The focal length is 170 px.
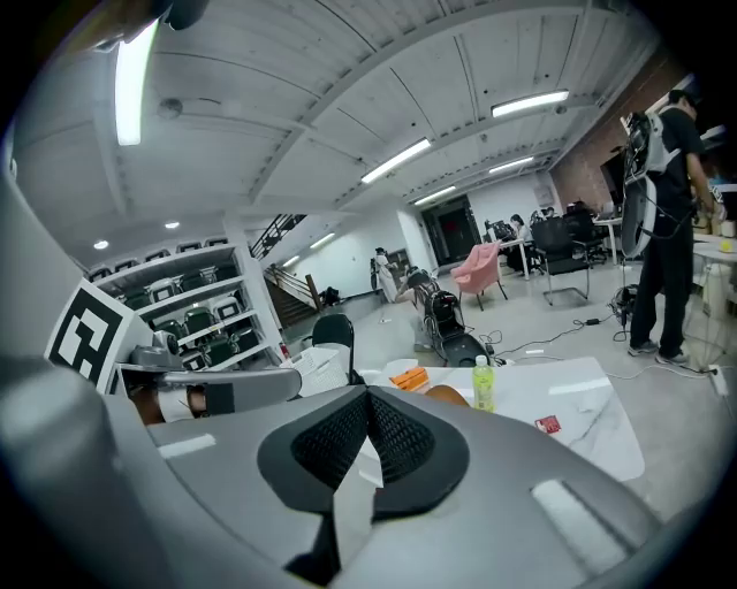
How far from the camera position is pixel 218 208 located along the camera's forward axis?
1877 mm

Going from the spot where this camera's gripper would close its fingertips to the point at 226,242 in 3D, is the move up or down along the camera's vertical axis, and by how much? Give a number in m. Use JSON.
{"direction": "up", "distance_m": 0.807}

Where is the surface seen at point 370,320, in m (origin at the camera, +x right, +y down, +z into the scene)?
(0.020, 0.418, 3.591)

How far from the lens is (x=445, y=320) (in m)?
1.496

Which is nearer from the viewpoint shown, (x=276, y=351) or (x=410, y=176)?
(x=276, y=351)

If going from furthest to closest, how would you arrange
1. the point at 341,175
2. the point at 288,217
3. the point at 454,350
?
the point at 288,217
the point at 341,175
the point at 454,350

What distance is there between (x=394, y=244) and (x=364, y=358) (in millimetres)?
3424

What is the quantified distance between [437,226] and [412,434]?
636.8cm

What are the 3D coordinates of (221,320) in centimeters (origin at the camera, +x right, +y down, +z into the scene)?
(-161.0, 21.9, 156.1)

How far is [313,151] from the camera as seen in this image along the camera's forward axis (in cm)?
194.4

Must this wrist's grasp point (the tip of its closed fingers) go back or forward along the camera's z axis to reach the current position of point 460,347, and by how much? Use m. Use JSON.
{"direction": "forward", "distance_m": 1.248}

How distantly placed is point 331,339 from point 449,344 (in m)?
0.991

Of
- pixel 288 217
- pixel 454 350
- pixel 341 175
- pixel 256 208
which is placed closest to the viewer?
pixel 454 350

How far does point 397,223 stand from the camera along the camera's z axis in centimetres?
437.8

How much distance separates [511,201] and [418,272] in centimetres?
514.8

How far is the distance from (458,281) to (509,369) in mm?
2072

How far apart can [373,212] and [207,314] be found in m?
4.515

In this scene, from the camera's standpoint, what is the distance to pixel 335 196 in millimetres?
3522

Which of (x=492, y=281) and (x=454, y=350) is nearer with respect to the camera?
(x=454, y=350)

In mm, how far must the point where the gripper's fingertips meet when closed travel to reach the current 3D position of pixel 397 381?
653

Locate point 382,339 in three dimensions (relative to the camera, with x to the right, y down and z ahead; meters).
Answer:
(0.194, 0.566, 2.440)

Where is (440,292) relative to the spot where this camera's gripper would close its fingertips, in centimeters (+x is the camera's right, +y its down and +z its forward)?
(63.2, -11.9, 136.1)

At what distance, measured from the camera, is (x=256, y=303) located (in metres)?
2.155

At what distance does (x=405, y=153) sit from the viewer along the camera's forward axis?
2009 mm

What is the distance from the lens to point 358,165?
262.0 cm

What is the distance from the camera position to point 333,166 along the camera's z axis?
2.447 meters

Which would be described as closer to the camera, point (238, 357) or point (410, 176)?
point (238, 357)
